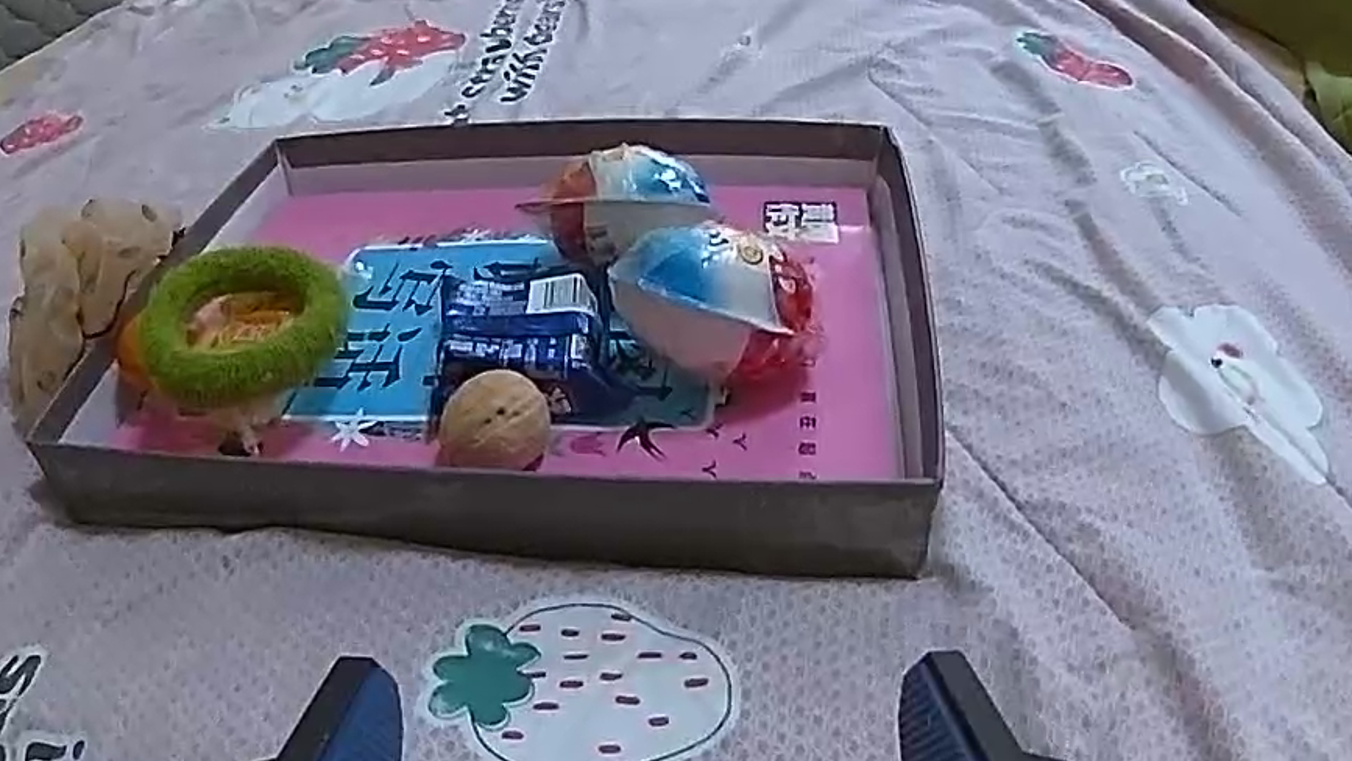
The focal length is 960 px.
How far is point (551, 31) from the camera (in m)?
0.592
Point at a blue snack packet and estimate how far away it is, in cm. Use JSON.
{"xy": [516, 329], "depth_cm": 31.1}
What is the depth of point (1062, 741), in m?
0.205
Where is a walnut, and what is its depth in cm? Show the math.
Pixel: (493, 421)
Edges: (439, 417), (550, 423)
Size in pixels = sqrt((550 - 439)^2 + (423 - 417)^2) = 111 px
Physical size ≈ 3.4 cm
Depth = focal length * physical size / size in pixels = 960 * 3.4 / 111 = 29.4 cm
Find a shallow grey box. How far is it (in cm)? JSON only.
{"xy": [493, 509], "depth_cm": 26.4}
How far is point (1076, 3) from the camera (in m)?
0.608
